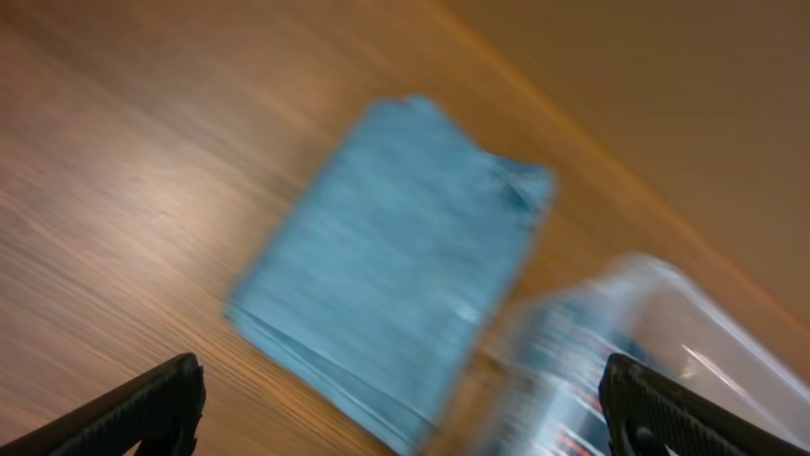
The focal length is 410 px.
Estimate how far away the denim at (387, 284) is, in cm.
30.7
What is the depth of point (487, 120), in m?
0.403
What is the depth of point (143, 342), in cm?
28.3
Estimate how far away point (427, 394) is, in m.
0.297
